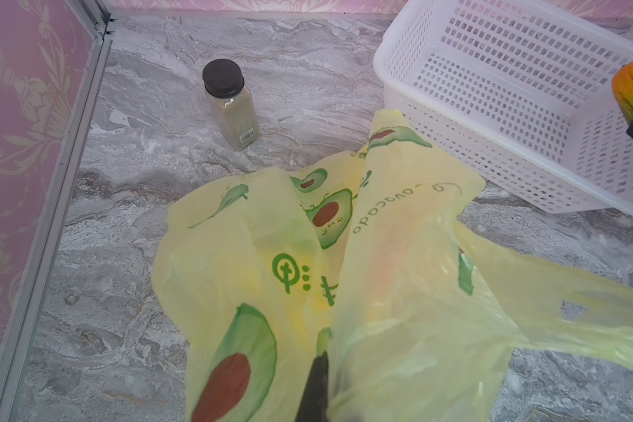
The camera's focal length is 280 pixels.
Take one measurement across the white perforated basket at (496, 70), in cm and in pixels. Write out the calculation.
True span: about 24.3 cm
Edge pixels: (494, 182), (572, 14)
Span in the image = sqrt((572 - 494)^2 + (182 - 14)^2) = 185 px
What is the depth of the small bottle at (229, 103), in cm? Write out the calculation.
True span: about 4.7 cm
Edge pixels: (213, 111), (250, 95)
Span in the image = sqrt((250 - 213)^2 + (111 - 95)^2) = 40 px
Depth = focal length * true span / span in the image = 280 * 4.7 / 40 = 32.9 cm
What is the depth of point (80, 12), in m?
0.469
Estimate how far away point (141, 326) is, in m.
0.308
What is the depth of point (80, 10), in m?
0.467
